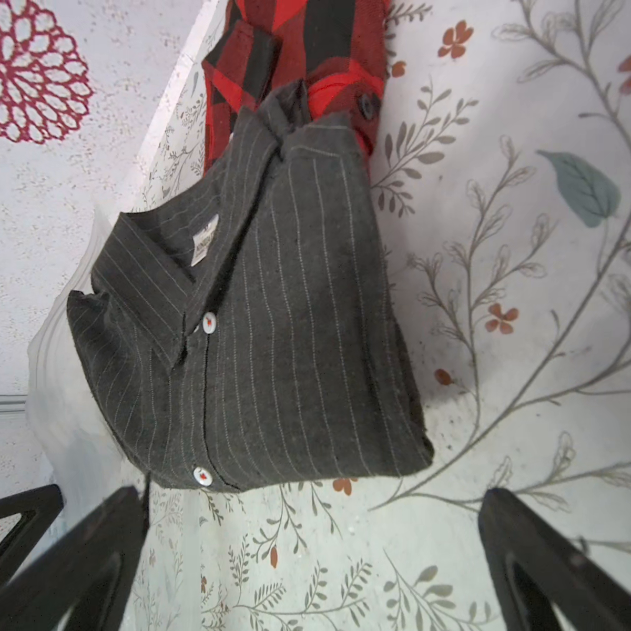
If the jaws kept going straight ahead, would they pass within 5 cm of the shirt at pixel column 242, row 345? Yes.
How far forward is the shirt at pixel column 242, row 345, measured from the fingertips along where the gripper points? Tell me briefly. About 8.4 cm along the axis.
